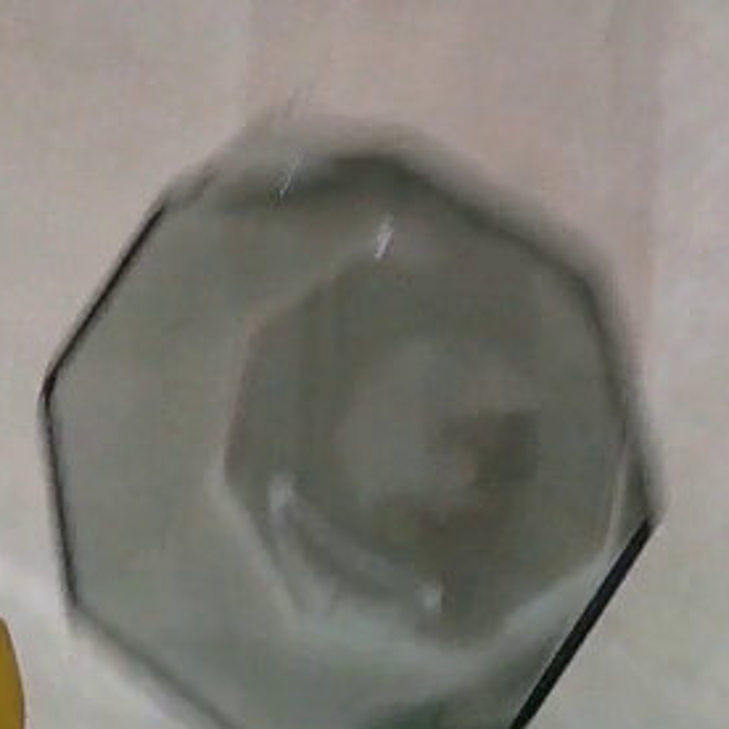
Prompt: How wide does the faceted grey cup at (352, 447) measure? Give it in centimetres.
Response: 7.7

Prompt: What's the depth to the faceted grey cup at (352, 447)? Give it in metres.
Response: 0.133

